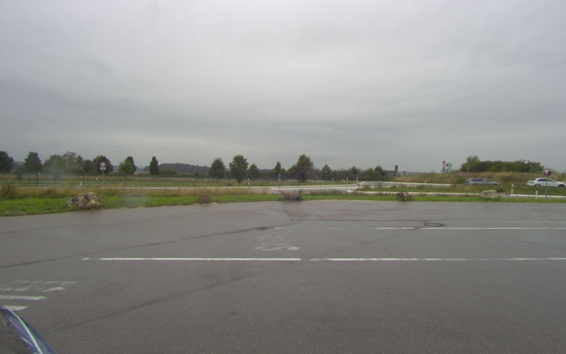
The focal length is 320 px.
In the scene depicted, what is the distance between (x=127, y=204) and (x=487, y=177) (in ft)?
211

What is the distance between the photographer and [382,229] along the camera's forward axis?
380 inches

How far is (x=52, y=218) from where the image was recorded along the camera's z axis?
10276 mm

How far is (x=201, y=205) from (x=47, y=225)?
6.89 m

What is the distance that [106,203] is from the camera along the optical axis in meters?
13.6

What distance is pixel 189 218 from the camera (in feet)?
36.7

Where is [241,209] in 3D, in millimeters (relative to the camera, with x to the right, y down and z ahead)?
(-1754, 1357, 13718)

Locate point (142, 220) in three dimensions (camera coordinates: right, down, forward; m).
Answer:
(-4.50, 1.34, 10.38)

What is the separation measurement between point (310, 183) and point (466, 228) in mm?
47557

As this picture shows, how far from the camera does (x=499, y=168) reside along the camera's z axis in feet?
218

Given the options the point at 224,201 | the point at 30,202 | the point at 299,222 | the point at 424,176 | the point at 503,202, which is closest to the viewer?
the point at 299,222

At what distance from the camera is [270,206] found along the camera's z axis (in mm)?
15262

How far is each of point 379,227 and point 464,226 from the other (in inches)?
102

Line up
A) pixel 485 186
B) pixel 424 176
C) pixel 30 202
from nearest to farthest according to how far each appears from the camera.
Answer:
pixel 30 202 < pixel 485 186 < pixel 424 176

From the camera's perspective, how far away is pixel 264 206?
50.5 feet

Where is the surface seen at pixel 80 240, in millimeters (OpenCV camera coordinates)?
(-4593, 1399, 7384)

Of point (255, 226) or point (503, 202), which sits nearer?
point (255, 226)

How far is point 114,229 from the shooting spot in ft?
28.8

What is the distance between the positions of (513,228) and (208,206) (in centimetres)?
1156

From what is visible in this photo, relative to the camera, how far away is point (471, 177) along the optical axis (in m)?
59.9

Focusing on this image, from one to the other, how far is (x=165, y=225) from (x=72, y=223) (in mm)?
2707
